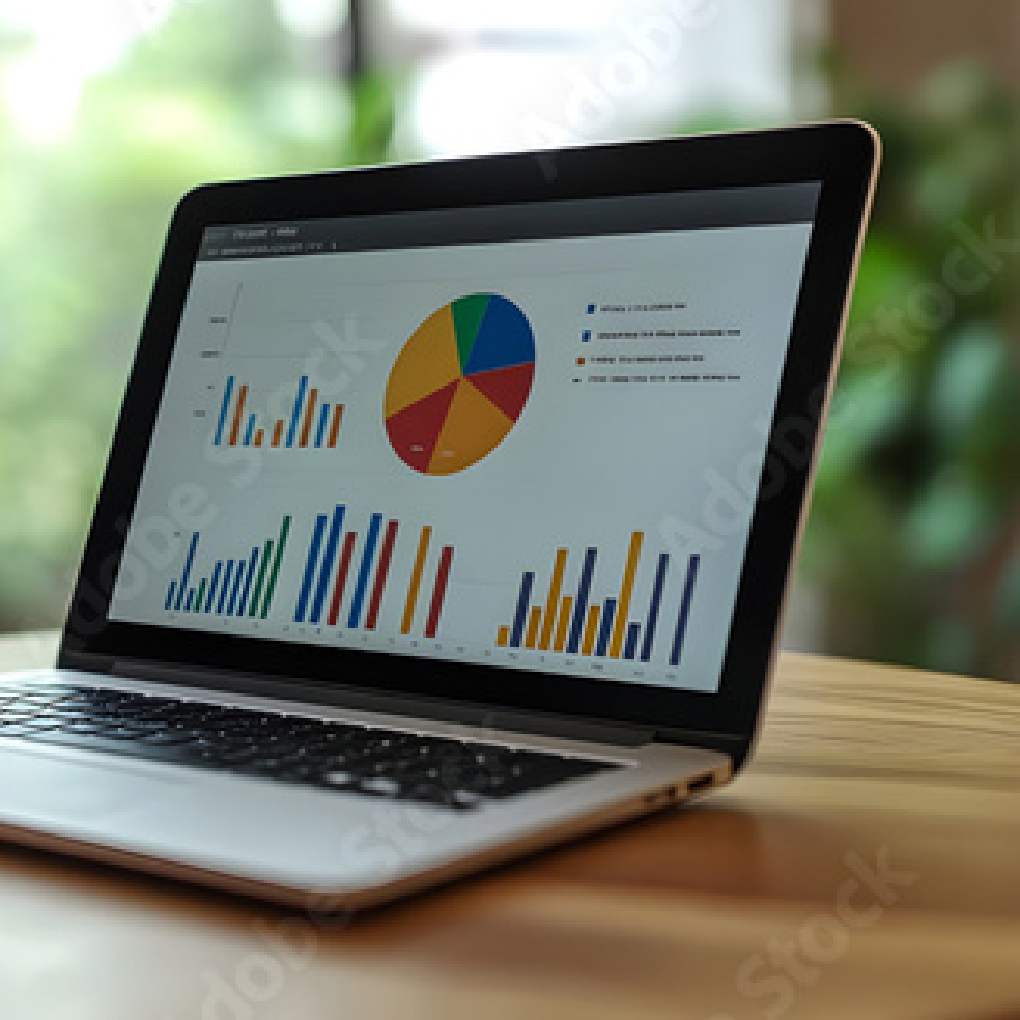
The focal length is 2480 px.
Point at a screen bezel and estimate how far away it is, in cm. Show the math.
Location: (471, 191)
Edge pixels: (73, 595), (850, 278)
Size in the image = √((850 − 73)² + (595 − 278)²) = 839 px
Physical size ≈ 30.5 cm
Distance = focal length × physical size / size in the image = 2480 × 30.5 / 839 = 90.2 cm
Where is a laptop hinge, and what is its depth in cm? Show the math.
Location: (387, 704)
Edge pixels: (101, 667), (648, 741)
Size in the image = √((648 − 101)² + (741 − 667)²) = 552 px
Physical size ≈ 20.1 cm
Distance = focal length × physical size / size in the image = 2480 × 20.1 / 552 = 90.3 cm
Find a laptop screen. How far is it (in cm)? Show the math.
Location: (477, 433)
Edge pixels: (135, 502), (782, 371)
Size in the image = √((782 − 135)² + (502 − 371)²) = 660 px
Physical size ≈ 24.8 cm
Distance = focal length × physical size / size in the image = 2480 × 24.8 / 660 = 93.2 cm
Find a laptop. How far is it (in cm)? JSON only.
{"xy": [408, 523], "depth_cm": 94.0}
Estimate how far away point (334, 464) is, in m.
0.973
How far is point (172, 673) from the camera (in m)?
0.992
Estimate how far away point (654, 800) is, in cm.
79.9
